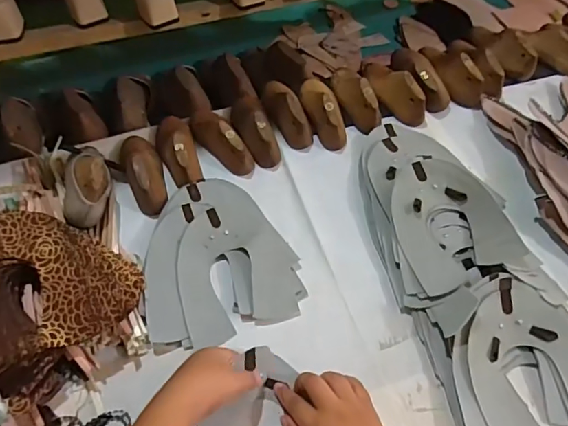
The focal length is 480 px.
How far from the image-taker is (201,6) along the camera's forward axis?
729 mm

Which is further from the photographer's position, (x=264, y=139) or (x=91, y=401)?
(x=264, y=139)

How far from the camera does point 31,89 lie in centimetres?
101.3

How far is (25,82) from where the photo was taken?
3.288 ft

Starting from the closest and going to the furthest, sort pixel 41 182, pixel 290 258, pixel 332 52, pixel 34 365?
pixel 34 365 < pixel 290 258 < pixel 41 182 < pixel 332 52

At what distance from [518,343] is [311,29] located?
2.683 feet

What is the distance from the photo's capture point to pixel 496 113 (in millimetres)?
705

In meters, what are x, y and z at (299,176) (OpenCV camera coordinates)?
(0.022, -0.051, 0.669)

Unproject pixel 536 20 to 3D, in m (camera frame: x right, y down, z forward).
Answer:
(0.574, -0.440, 1.093)

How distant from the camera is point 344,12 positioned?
112.6 centimetres

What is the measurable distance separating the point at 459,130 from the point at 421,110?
0.227 feet

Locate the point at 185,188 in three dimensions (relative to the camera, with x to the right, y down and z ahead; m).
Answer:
(-0.130, -0.032, 0.634)

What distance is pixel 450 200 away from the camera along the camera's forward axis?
1.965ft

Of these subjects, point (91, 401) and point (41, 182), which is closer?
point (91, 401)

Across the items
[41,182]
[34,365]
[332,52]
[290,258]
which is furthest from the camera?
[332,52]

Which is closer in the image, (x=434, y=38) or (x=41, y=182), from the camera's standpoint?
(x=41, y=182)

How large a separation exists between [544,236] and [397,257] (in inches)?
7.80

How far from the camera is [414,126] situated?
715 millimetres

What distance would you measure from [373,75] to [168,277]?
0.441 m

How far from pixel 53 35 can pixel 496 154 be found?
0.655 m

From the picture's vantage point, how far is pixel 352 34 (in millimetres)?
1074

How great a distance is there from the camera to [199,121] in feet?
2.263

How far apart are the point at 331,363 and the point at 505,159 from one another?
1.266 feet
